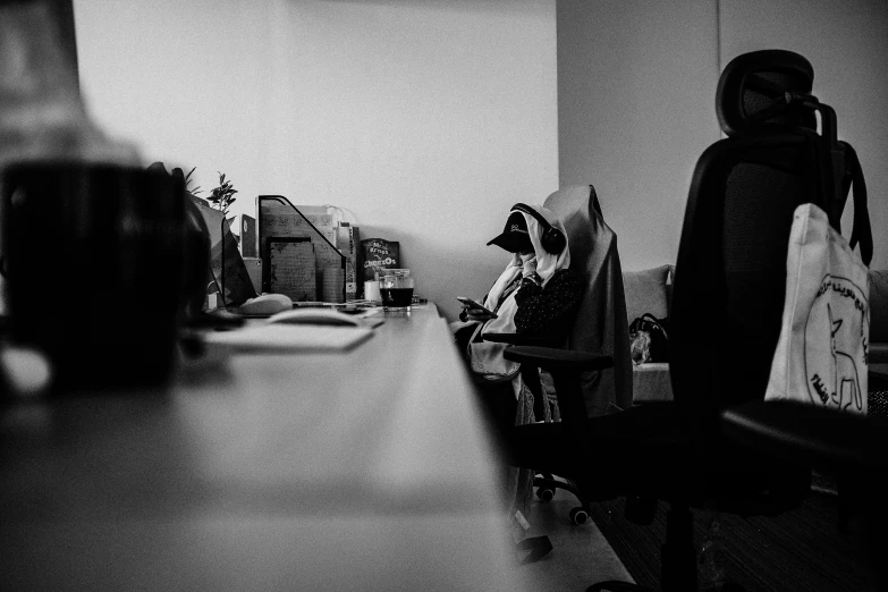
* **the surface at 118,323 to the over-ear headphone at 548,230 straight line (meters):** 1.9
* **farther target (the office chair at 709,322, the over-ear headphone):** over-ear headphone
* **depth of the canvas tote bag (meters):** 1.2
* **the paper document at 288,338 observed depth (meters):** 1.0
* **the surface at 278,269 depth from viewpoint (meters):** 2.4
* **range to the surface at 256,183 (meters):** 3.7
* **the surface at 745,145 camera distance (meters):** 1.2
